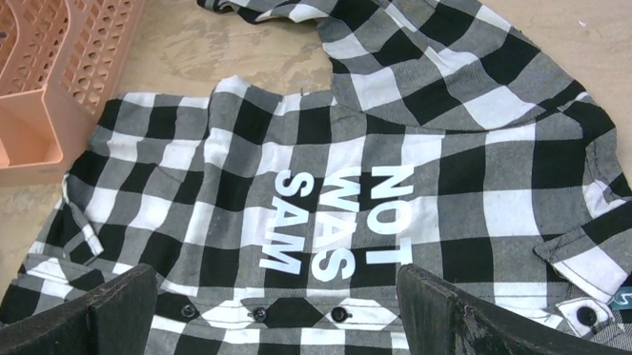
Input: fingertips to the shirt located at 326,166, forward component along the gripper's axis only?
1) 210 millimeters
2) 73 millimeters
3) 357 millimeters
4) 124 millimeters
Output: 1) 210 millimeters
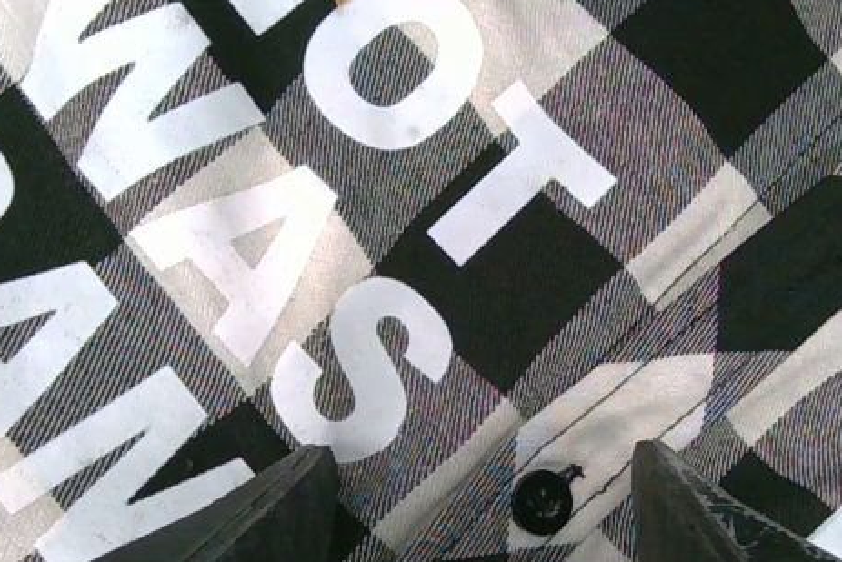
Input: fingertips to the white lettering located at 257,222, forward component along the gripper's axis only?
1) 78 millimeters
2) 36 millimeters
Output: 2) 36 millimeters
